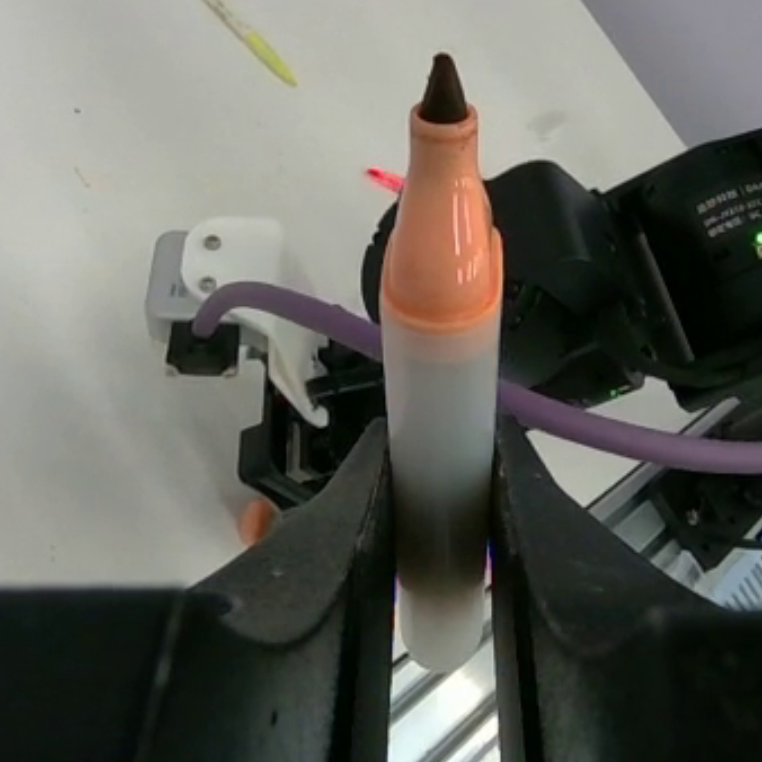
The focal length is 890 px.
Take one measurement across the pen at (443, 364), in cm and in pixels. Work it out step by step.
Physical size ~ 1.4 cm
Opposite edges: (384, 364), (497, 364)
Size in the image = 497 - 384 = 113 px
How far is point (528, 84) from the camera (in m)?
0.757
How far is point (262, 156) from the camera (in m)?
0.551
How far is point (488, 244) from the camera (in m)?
0.100
